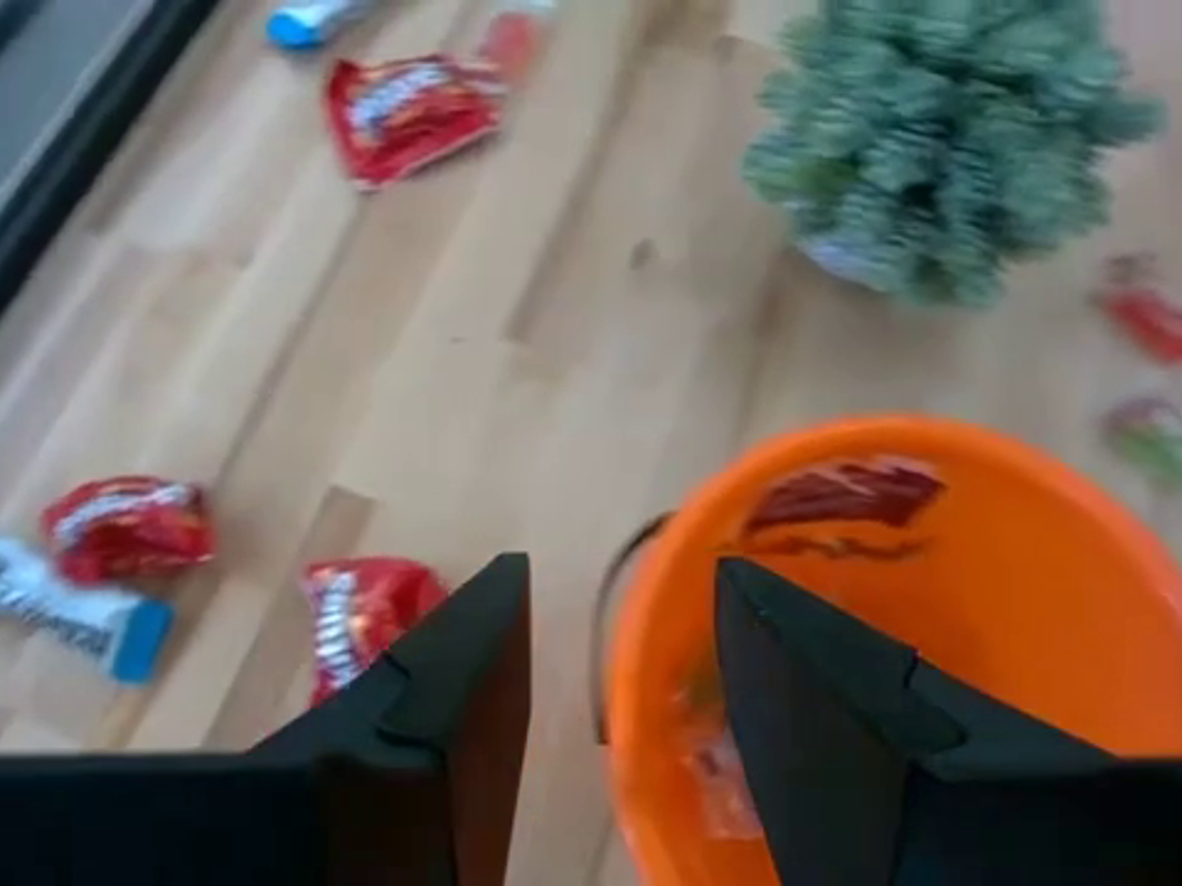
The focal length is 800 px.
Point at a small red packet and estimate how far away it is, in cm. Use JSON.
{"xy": [129, 527], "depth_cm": 31.9}
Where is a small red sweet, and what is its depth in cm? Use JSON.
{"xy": [1173, 331], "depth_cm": 38.0}
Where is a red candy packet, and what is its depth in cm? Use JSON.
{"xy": [375, 594], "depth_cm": 31.5}
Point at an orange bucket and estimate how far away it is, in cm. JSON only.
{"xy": [998, 567], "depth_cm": 25.7}
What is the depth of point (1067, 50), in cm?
26.9
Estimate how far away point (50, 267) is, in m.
0.389
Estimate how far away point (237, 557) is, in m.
0.345
